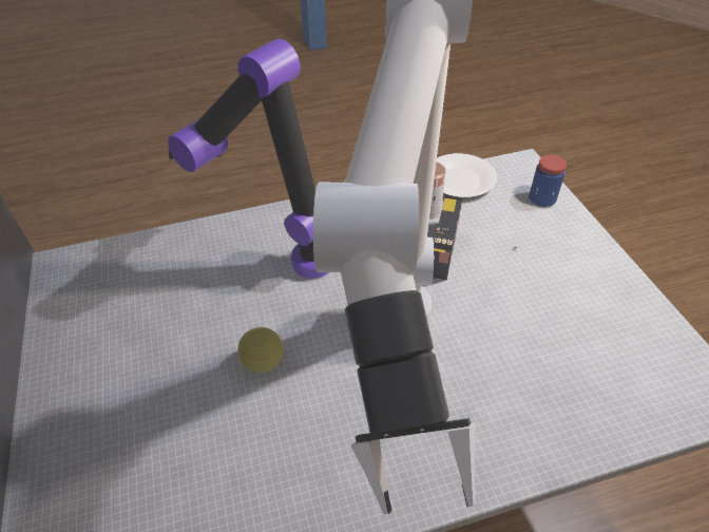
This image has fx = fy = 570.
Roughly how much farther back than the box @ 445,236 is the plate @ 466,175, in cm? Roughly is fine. 26
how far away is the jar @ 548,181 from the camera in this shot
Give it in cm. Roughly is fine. 131
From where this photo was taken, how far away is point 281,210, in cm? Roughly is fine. 137
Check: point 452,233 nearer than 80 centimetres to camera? no
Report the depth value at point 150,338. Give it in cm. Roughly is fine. 112
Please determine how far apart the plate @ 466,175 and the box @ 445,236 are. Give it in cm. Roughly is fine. 32
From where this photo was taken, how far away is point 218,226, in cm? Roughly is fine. 134
